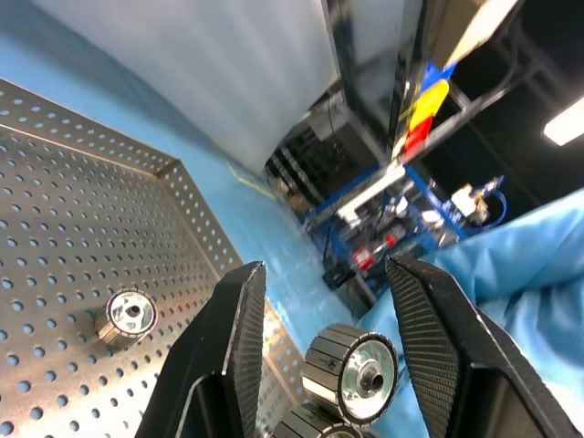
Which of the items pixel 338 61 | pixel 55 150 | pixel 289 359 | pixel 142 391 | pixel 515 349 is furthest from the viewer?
pixel 338 61

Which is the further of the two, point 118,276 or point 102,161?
point 102,161

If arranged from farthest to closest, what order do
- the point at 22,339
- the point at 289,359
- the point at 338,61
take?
the point at 338,61
the point at 289,359
the point at 22,339

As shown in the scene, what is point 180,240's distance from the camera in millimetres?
419

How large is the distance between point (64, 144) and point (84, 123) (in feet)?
0.09

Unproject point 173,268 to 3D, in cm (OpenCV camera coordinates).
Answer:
(-12.3, 4.8, 37.3)

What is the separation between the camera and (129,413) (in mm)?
227

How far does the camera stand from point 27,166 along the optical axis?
0.915 ft

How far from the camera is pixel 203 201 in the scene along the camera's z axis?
48.2cm

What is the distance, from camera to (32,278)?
0.22 m

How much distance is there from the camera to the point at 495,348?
0.07 m

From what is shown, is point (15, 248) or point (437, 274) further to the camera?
point (15, 248)

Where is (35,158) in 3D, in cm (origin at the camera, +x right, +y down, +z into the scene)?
(-20.9, -5.3, 28.9)

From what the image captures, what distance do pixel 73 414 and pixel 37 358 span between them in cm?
3.8

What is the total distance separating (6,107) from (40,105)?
0.02 meters

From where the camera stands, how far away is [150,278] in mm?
327

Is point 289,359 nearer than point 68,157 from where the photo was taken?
No

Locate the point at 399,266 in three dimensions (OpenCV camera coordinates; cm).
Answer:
(2.9, 1.2, 9.9)

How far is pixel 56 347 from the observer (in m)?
0.21

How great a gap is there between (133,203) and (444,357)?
1.203 ft

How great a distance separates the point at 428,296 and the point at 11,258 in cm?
24.6

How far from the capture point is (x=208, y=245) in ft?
1.52

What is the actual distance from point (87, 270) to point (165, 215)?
164 mm
